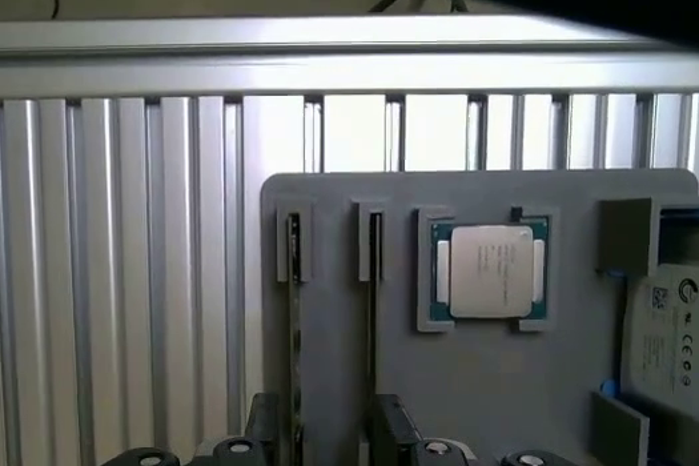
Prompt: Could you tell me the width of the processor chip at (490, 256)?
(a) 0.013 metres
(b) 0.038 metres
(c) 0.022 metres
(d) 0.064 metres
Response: (b) 0.038 metres

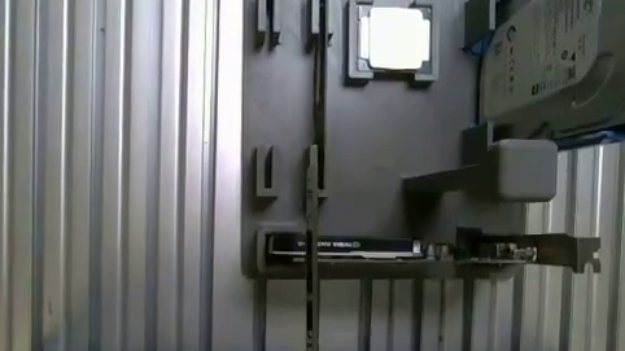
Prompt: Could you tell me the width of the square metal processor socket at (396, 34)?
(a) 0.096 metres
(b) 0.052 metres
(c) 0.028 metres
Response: (b) 0.052 metres

